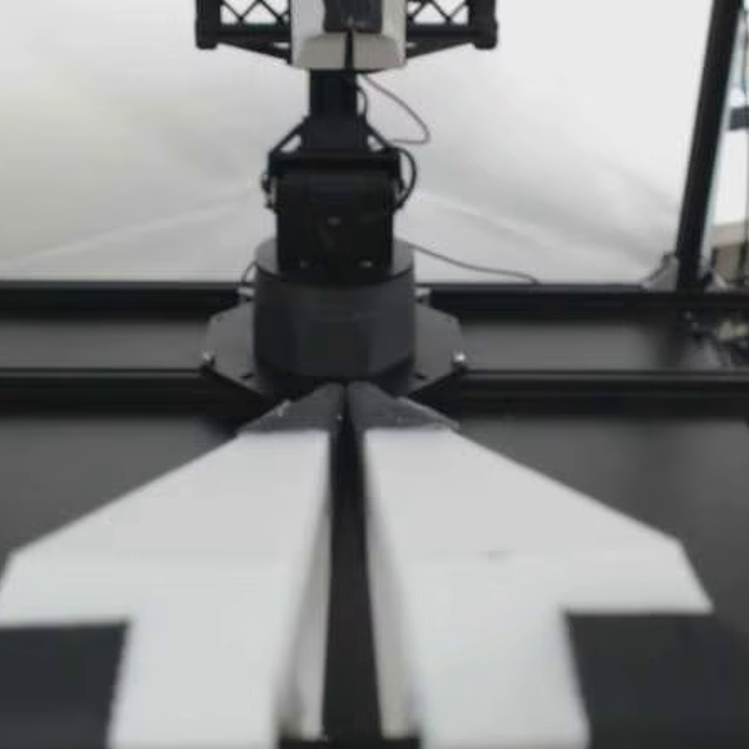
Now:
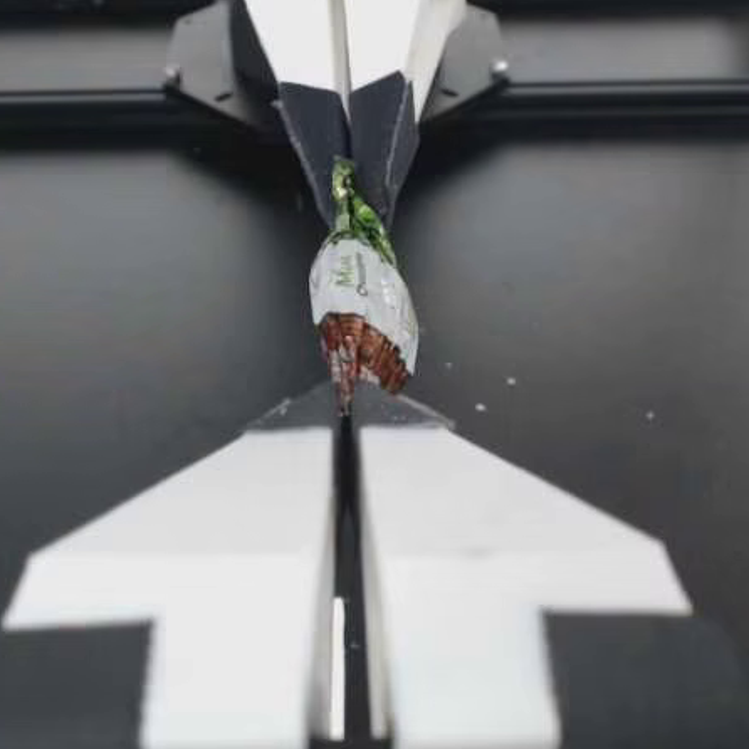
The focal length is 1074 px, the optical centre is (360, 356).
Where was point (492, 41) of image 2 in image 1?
[454, 338]
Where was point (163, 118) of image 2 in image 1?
[195, 394]
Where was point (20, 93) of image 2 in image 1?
[88, 370]
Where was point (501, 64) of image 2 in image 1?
[460, 356]
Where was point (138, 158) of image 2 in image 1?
[178, 422]
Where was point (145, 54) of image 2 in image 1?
[183, 341]
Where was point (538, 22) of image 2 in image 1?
[493, 323]
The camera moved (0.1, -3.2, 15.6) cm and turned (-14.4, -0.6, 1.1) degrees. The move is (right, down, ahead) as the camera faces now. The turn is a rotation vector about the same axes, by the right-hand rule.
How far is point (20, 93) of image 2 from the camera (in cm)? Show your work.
In image 1: (88, 370)
Lens distortion: small
Without the rotation = (88, 370) rotated by (14.4, 0.6, -1.1) degrees = (90, 101)
Parallax in x = 90 - 20 = 70 px
Pixels from centre = 90 - 360 = -270 px
Depth = (focal length * move right - pixels from centre * move ahead) / parallax = (1074 * 0.1 - (-270) * 15.6) / 70 = (107.4 - (-4212)) / 70 = 4319.4 / 70 = 61.7 cm
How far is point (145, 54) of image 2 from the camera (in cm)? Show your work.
In image 1: (183, 341)
Lens distortion: small
Without the rotation = (183, 341) rotated by (14.4, 0.6, -1.1) degrees = (186, 68)
Parallax in x = 186 - 145 = 41 px
Pixels from centre = 186 - 360 = -174 px
Depth = (focal length * move right - pixels from centre * move ahead) / parallax = (1074 * 0.1 - (-174) * 15.6) / 41 = (107.4 - (-2714.4)) / 41 = 2821.8 / 41 = 68.8 cm
